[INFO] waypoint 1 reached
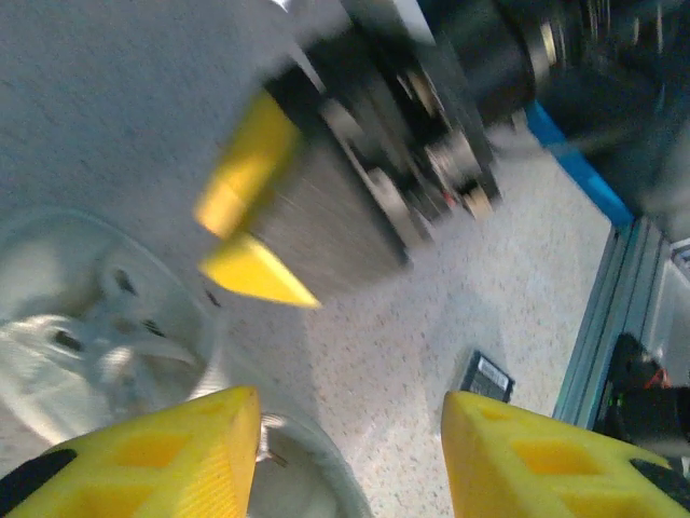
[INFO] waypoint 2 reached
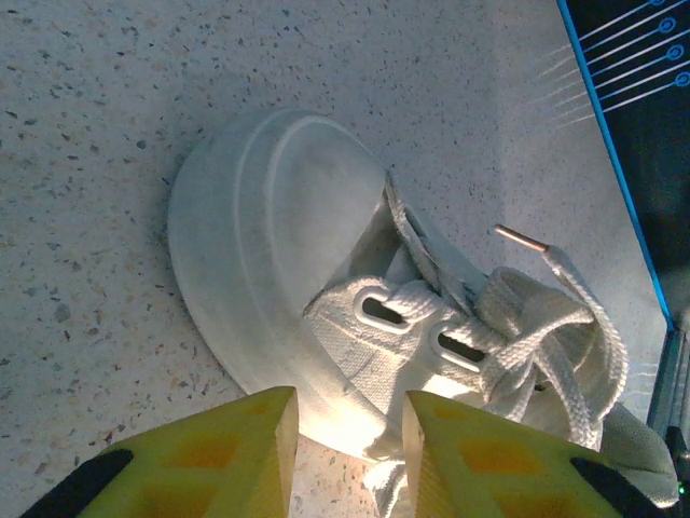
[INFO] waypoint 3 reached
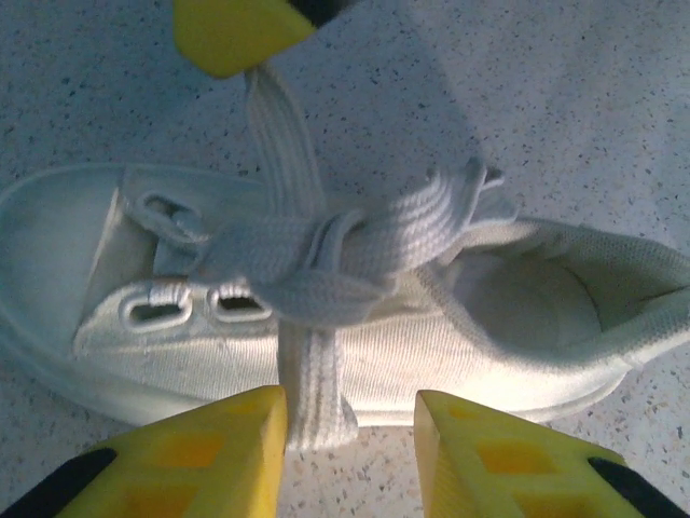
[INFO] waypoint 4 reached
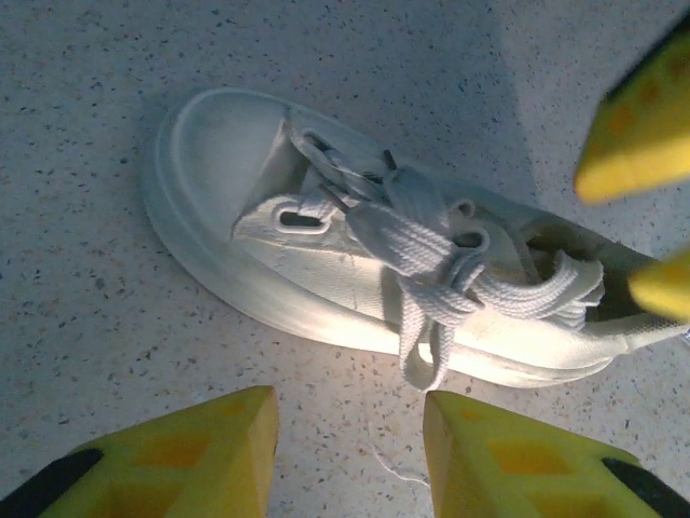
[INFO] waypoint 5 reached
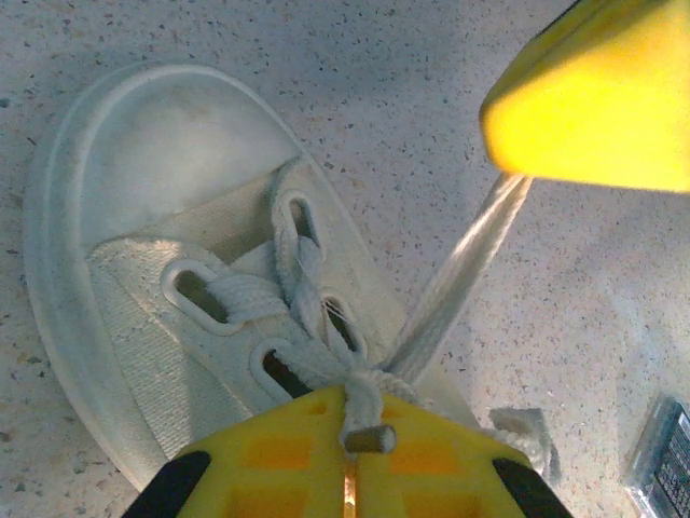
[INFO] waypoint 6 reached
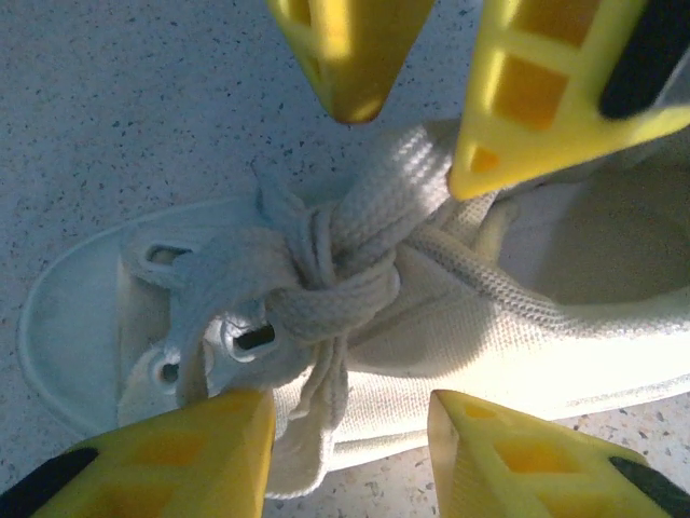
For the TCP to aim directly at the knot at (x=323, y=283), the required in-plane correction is 5 millimetres left and 34 millimetres up.
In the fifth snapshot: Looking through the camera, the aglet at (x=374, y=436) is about 63 millimetres away.
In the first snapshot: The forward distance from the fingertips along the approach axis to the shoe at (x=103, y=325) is 91 millimetres.
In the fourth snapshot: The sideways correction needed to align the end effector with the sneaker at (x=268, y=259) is 34 millimetres left.
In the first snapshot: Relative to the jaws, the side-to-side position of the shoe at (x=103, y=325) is 117 millimetres left.
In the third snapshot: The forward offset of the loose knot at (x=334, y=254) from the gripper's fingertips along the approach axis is 24 millimetres.
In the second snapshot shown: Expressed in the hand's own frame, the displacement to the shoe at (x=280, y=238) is 21 millimetres left, 22 millimetres up and 45 millimetres forward.
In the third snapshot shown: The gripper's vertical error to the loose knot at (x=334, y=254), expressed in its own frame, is 27 millimetres up.
